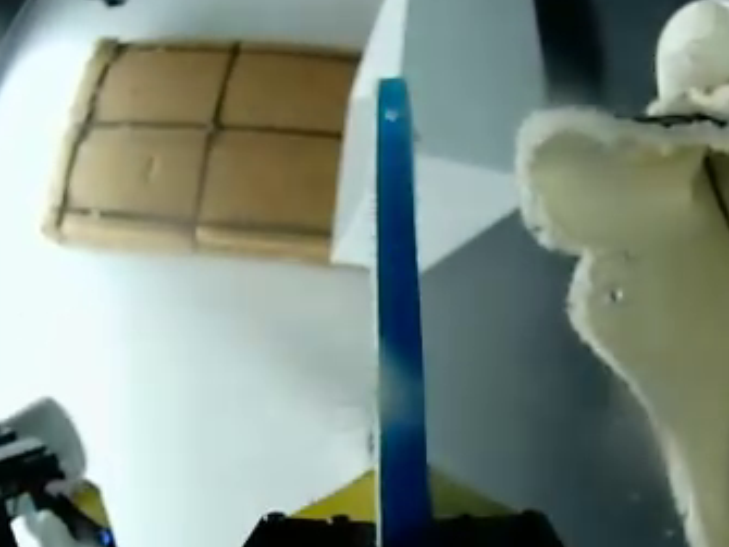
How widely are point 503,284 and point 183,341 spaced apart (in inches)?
50.44

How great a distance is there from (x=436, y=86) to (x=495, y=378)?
0.909 feet

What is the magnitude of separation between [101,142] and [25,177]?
462 millimetres

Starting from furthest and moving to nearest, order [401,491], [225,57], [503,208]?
[225,57]
[503,208]
[401,491]

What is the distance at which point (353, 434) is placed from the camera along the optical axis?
147.9cm

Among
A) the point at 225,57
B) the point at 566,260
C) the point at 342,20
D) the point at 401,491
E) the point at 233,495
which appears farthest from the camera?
the point at 342,20

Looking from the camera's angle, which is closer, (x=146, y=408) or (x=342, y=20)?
(x=146, y=408)

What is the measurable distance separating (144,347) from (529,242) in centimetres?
140.1

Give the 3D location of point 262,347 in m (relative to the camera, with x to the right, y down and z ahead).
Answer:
(-0.341, 0.240, 1.490)

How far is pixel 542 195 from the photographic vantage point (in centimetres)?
14.6

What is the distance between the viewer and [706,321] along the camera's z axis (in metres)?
0.14

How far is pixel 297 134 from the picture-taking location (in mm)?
1500

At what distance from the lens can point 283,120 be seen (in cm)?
150.4

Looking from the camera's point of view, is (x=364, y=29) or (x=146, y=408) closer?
(x=146, y=408)

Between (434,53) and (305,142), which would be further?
(305,142)

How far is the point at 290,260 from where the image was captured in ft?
4.84

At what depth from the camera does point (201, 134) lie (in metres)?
1.46

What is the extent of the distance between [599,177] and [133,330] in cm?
157.7

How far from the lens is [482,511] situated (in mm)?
81

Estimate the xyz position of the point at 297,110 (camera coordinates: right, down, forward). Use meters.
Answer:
(-0.239, -0.563, 1.516)

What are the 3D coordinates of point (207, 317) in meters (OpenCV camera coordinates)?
(-0.527, 0.139, 1.483)

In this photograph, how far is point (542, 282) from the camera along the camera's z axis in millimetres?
361

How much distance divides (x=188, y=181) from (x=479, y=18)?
1.25 meters
